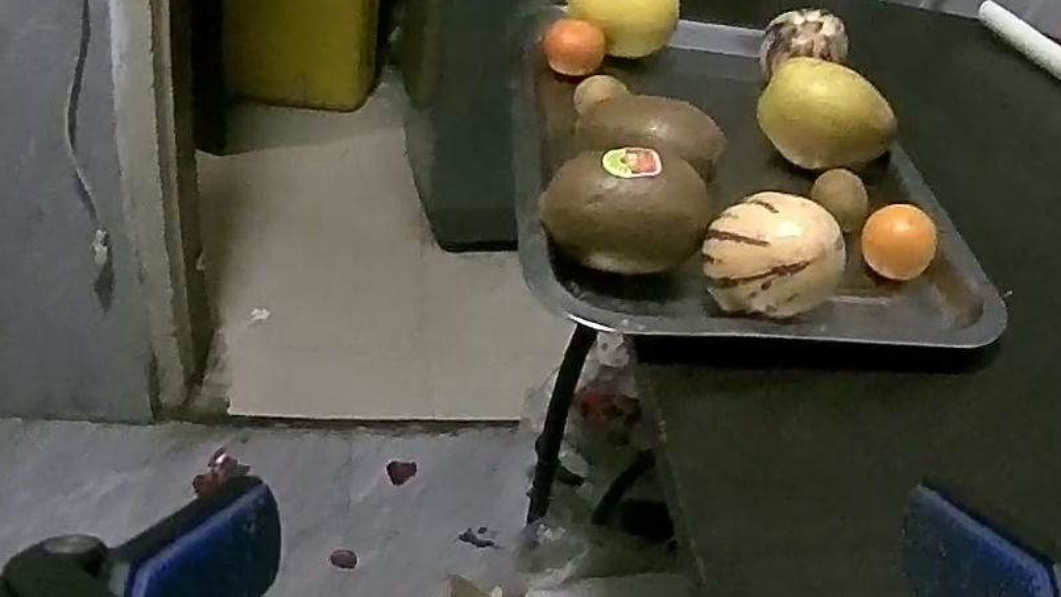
Suppose a bug flipped the camera feed horizontally. Would the lemon then show up to the right or left of the yellow-green mango?
Answer: right
Moving the striped melon the greatest distance sideways to touch a side border, which border, left or right, would it touch?
Answer: left
If a pointer moved straight across the picture from right to left, would it pass the yellow-green mango before the lemon?
Answer: yes
Rebuilding this photo as paper cutout layers, should the lemon be placed in front of the striped melon?
Answer: no
Which half of the frame is the better place to drop a tool that must not touch the striped melon, right or left?
Answer: left
Suppose someone stood far beyond both objects, looking straight back toward the camera. Which would be nearer to them, the striped melon or the lemon?
Answer: the lemon
